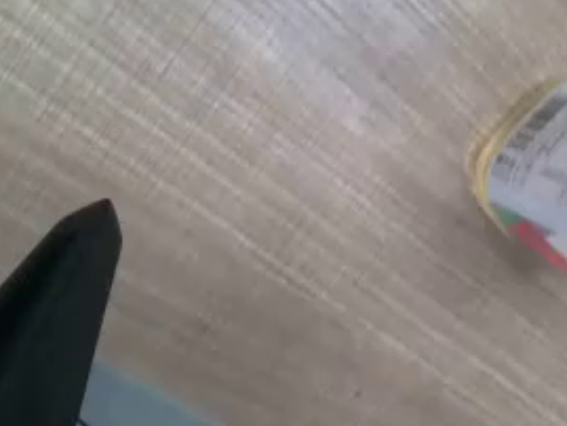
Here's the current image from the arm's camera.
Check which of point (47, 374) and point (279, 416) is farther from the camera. point (279, 416)
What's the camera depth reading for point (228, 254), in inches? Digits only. 9.9
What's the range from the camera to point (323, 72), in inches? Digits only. 9.6
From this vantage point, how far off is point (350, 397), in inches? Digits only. 10.8
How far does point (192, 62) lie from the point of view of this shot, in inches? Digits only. 9.2
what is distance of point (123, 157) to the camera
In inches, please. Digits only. 9.3
